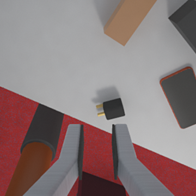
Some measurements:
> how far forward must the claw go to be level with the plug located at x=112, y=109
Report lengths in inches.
11.7 inches.
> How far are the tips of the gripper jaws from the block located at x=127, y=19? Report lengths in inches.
11.9 inches.
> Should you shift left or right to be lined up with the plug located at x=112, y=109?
Right.
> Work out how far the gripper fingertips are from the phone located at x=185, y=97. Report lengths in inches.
16.7 inches.
